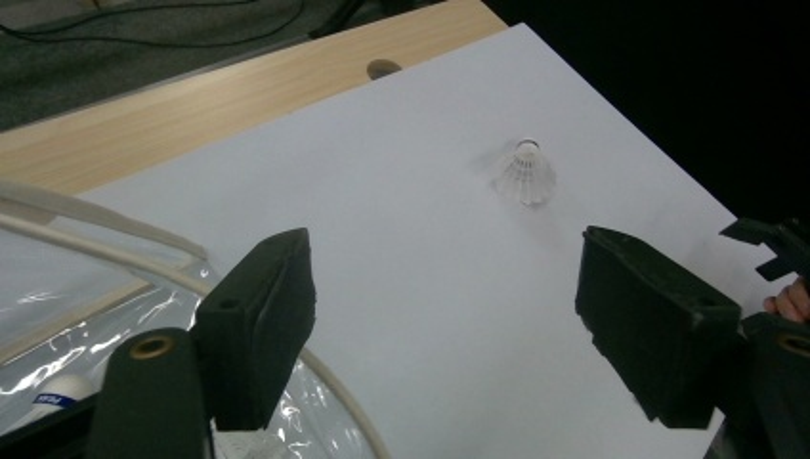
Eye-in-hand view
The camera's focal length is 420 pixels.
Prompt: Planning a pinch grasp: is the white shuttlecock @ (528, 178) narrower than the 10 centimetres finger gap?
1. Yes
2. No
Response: 1.

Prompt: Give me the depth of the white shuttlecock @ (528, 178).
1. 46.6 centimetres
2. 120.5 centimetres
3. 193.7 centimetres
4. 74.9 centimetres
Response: 1.

